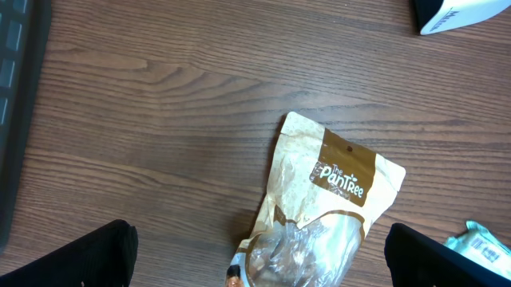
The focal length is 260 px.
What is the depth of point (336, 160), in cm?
26.5
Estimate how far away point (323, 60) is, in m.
0.30
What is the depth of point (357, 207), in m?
0.27
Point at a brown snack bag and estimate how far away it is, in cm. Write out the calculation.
Position in the image: (334, 182)
Edges: (265, 198), (364, 237)
Apparent size = √((364 - 265)² + (237 - 198)²) = 106 px
Physical size ≈ 11.4 cm
Distance from the camera = focal length × physical size / apparent size = 260 × 11.4 / 106 = 28.0 cm
